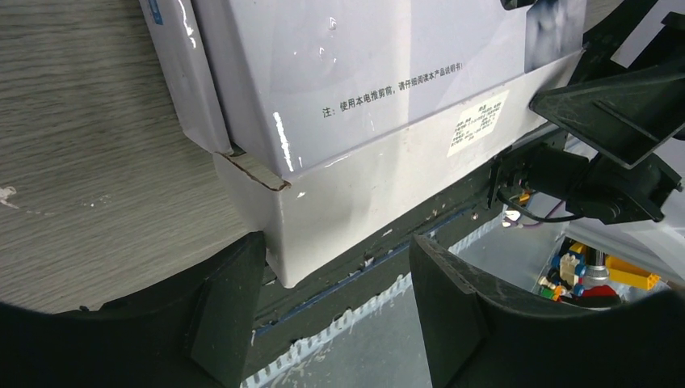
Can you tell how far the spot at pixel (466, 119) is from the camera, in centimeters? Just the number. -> 18.6
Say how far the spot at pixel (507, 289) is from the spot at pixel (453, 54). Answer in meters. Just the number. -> 0.120
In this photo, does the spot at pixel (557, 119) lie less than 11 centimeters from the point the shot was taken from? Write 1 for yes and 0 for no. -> 0
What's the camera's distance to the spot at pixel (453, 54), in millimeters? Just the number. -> 163
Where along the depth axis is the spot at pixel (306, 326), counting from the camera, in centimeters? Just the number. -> 31.9
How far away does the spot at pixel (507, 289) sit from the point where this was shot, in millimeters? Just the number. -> 82
